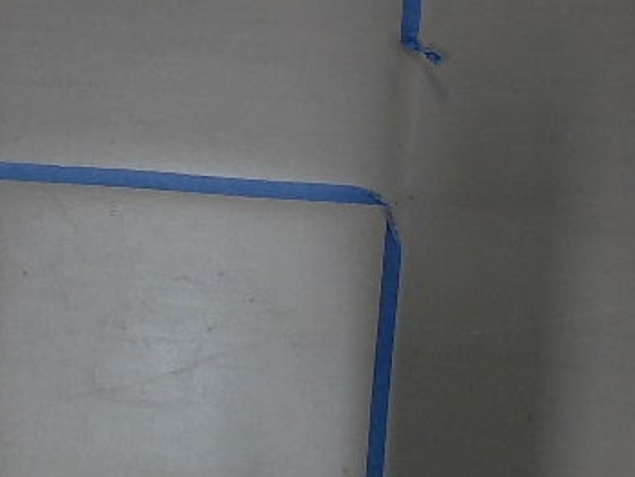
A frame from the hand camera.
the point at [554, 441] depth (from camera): 48.7 centimeters
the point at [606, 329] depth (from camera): 47.7 centimeters
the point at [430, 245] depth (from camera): 47.4 centimeters
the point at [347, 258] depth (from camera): 47.7 centimeters
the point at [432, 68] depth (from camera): 46.1 centimeters
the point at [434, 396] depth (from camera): 48.6 centimeters
